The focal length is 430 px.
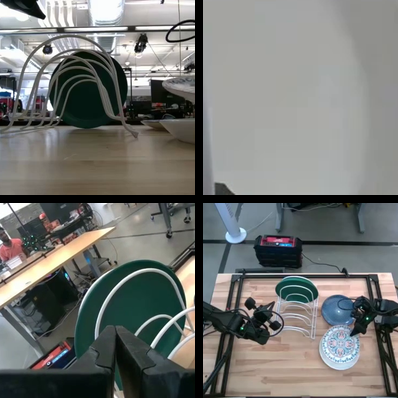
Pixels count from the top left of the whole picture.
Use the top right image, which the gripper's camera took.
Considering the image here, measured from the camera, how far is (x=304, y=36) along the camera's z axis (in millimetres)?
170

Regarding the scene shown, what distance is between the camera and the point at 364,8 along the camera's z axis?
0.152 metres

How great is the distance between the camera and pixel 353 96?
0.160m

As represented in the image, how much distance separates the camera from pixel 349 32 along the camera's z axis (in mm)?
159

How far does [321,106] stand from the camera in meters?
0.168

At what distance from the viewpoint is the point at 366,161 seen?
0.157 meters

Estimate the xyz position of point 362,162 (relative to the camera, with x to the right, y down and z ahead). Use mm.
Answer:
(20, 22, 158)

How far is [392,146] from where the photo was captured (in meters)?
0.148

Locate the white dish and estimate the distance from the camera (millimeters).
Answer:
(303, 68), 172 millimeters

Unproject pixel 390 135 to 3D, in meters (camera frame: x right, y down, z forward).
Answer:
(0.027, 0.012, 0.148)

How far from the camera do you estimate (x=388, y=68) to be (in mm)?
148
